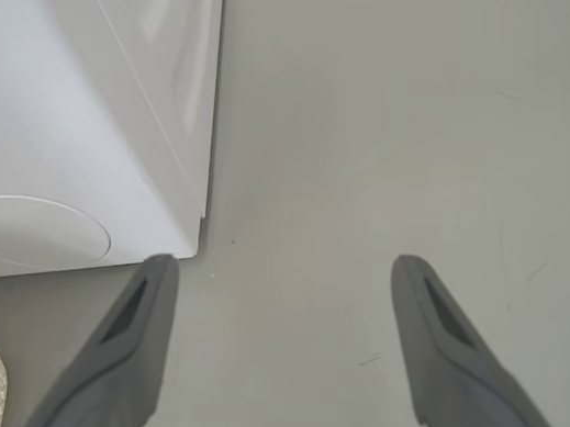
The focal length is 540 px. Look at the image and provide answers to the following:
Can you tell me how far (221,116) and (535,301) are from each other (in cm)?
31.0

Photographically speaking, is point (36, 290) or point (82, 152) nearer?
point (82, 152)

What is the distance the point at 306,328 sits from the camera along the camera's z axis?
396mm

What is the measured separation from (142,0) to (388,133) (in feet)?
0.778

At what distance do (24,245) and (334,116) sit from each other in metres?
0.281

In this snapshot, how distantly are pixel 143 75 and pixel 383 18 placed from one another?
0.316 m

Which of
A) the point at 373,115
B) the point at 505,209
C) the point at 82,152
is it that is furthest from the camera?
the point at 373,115

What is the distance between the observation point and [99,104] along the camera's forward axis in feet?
0.897

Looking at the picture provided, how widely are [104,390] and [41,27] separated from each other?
207 millimetres

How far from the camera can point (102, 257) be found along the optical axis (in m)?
0.417

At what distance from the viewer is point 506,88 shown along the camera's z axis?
48.0 centimetres

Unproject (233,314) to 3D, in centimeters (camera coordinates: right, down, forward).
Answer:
(-3.9, 7.5, 41.1)

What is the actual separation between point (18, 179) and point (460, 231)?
310 millimetres

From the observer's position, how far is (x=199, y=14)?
48.8 cm

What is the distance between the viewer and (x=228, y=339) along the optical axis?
0.401 meters

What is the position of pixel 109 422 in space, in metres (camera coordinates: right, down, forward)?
(-0.023, 0.027, 0.070)

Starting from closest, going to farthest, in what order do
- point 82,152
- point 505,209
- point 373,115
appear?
1. point 82,152
2. point 505,209
3. point 373,115

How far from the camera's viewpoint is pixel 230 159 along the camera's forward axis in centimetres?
48.9

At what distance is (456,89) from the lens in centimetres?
49.0

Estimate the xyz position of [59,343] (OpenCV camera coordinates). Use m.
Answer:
(-0.175, 0.101, 0.422)

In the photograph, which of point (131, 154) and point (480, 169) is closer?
point (131, 154)

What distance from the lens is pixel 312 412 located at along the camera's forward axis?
1.201 ft
